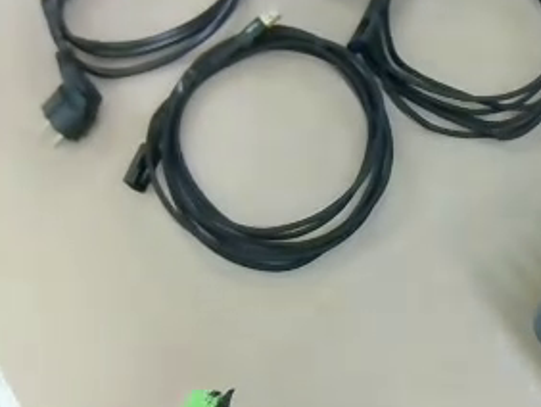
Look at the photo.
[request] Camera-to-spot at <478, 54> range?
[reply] 0.479m.
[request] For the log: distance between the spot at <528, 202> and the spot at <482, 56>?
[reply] 0.117m.
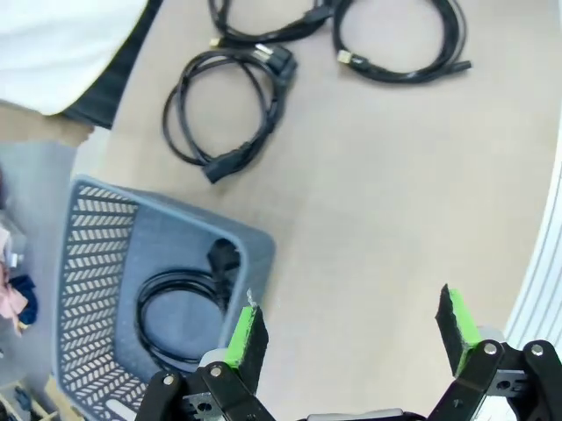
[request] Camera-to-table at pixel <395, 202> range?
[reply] 0.331m.
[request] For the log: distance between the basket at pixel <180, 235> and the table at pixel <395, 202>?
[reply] 0.262m.
